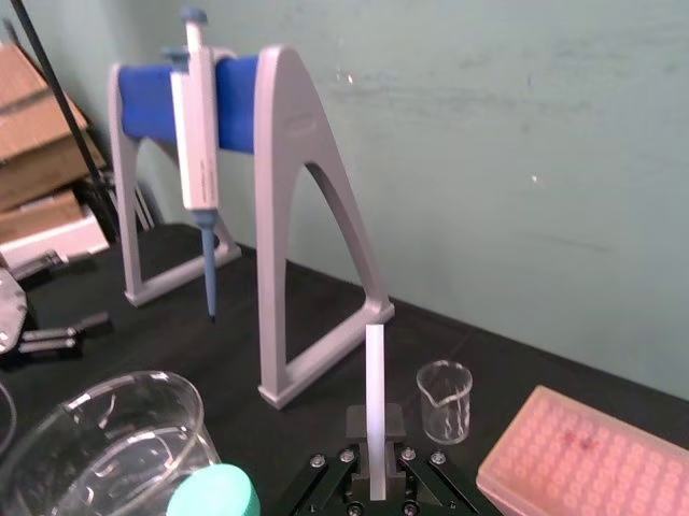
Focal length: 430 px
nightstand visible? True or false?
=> False.
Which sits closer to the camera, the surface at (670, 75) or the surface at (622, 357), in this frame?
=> The surface at (670, 75).
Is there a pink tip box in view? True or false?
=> True.
